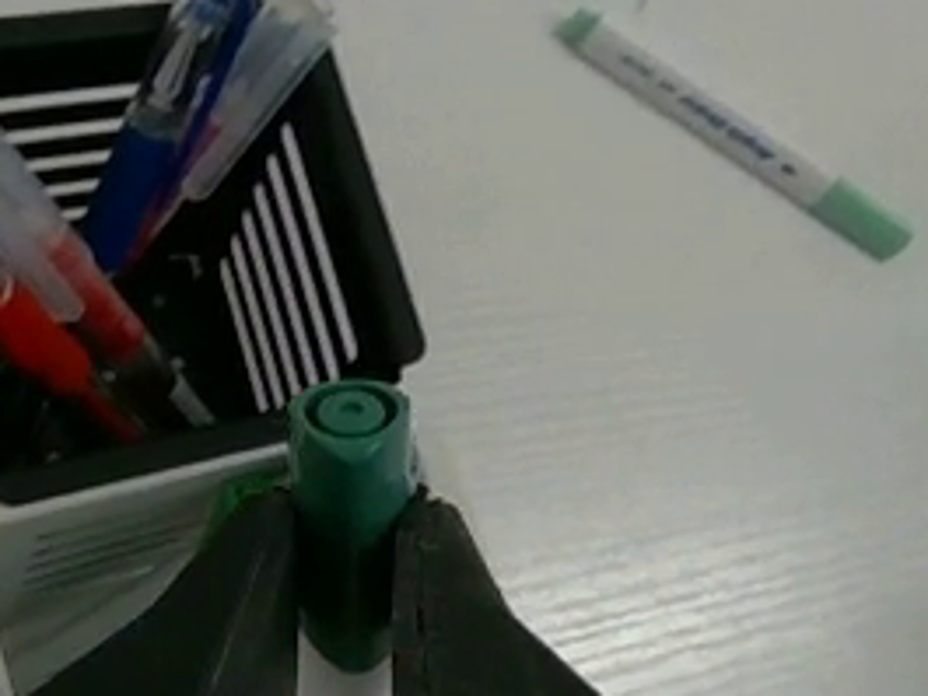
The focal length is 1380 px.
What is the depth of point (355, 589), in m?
0.142
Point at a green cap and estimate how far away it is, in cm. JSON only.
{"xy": [873, 229], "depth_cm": 41.4}
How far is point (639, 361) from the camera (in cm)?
37.9
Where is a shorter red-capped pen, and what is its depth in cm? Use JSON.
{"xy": [12, 323], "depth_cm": 22.6}
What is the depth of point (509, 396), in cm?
36.4
